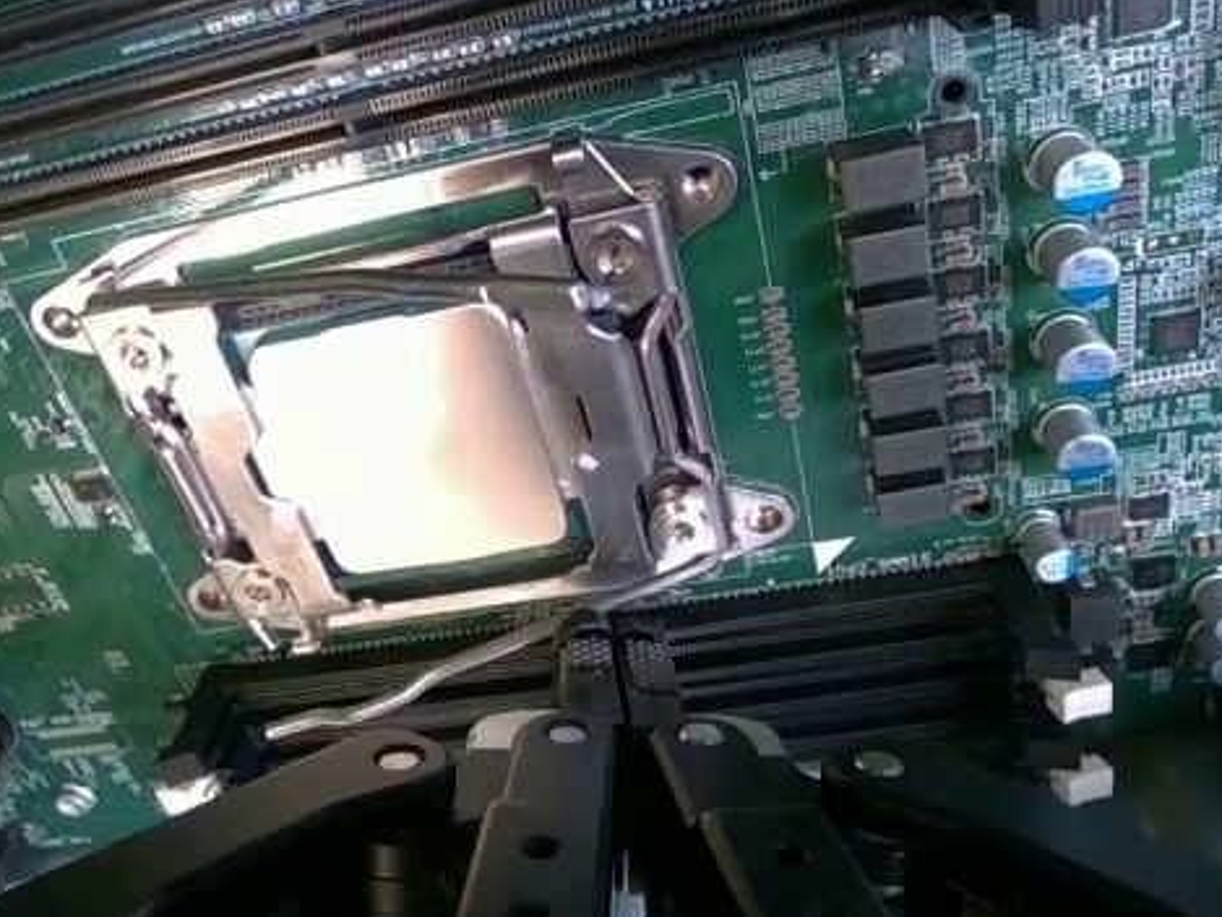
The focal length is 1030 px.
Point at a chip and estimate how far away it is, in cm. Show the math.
Location: (405, 438)
Edge pixels: (265, 473), (540, 414)
Size in the image = sqrt((540 - 265)^2 + (473 - 414)^2) = 281 px
Physical size: about 4.3 cm
Distance = focal length * physical size / size in the image = 1030 * 4.3 / 281 = 15.8 cm
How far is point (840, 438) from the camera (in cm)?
15.2
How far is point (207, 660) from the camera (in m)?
0.19
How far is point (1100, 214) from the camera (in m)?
0.13
